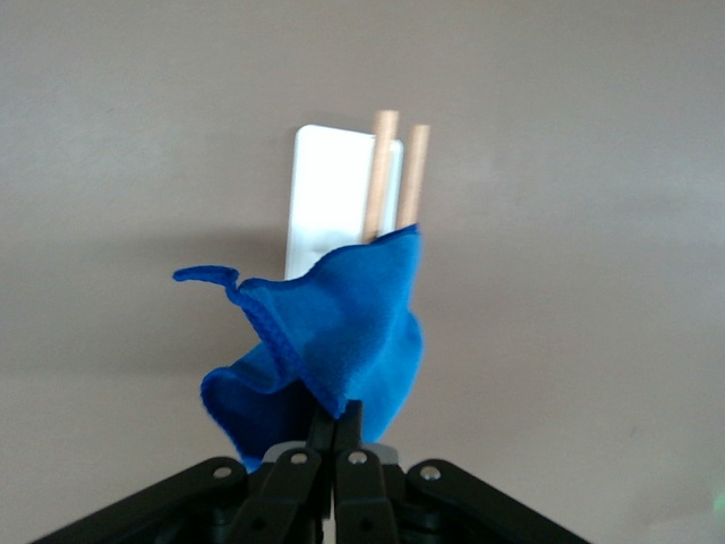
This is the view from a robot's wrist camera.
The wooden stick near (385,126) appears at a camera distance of 31.0 centimeters.
